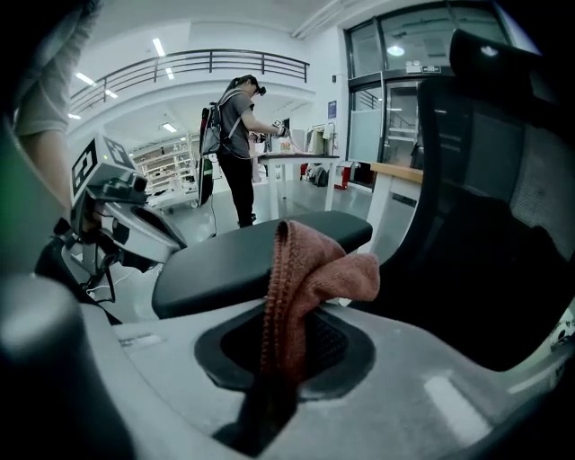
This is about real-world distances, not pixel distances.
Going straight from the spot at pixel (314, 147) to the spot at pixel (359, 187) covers 146 centimetres.
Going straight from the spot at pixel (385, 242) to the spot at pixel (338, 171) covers 223 centimetres.
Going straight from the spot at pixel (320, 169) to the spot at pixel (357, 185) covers 100 centimetres.
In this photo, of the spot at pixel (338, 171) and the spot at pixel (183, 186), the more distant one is the spot at pixel (338, 171).
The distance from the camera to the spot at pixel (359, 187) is 301 centimetres.
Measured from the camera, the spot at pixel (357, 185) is 306 centimetres away.
